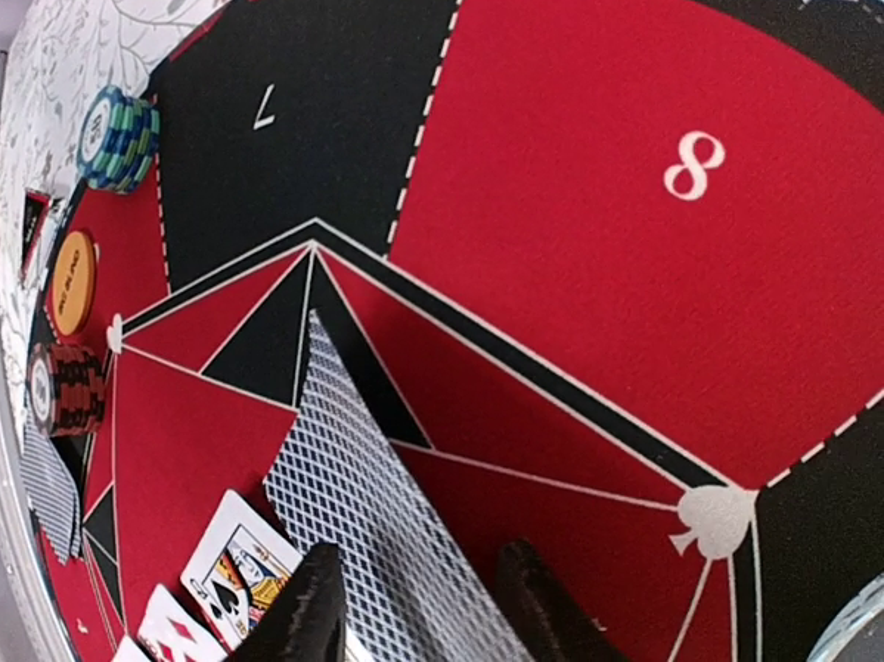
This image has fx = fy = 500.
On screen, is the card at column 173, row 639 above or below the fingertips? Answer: Below
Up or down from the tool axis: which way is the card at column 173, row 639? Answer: Down
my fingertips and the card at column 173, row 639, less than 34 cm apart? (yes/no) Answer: Yes
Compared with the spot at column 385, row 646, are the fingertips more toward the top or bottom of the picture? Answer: Top
